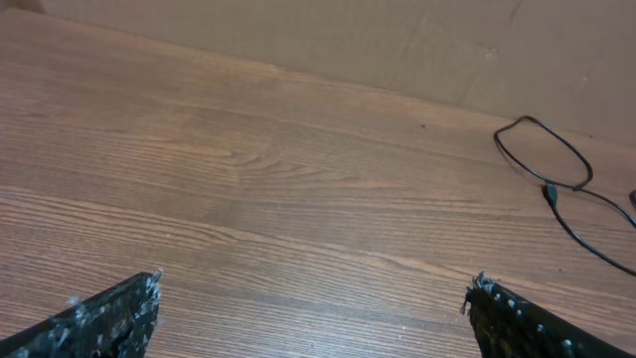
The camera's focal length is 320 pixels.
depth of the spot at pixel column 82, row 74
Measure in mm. 510
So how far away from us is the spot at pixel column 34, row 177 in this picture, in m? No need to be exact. 0.37
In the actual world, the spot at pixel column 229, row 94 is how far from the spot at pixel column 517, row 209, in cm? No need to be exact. 50
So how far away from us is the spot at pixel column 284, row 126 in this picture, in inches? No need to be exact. 20
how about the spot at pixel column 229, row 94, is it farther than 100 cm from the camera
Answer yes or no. No
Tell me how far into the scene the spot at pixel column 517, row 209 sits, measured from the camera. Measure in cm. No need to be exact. 49
